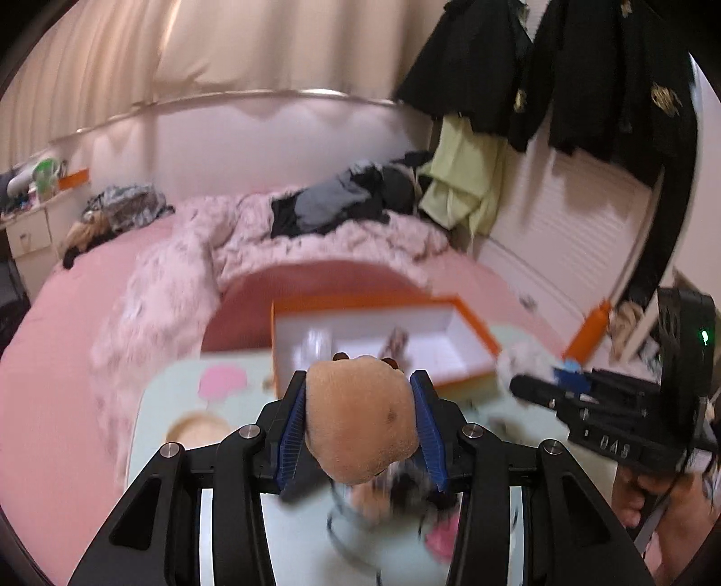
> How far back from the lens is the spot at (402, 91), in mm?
about 960 millimetres
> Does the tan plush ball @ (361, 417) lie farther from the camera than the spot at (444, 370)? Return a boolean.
false
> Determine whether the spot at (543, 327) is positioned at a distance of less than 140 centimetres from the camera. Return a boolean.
true
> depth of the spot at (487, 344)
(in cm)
about 29.8 centimetres
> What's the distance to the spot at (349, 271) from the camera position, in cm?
about 42.2 centimetres
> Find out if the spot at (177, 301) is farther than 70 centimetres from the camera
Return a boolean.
false
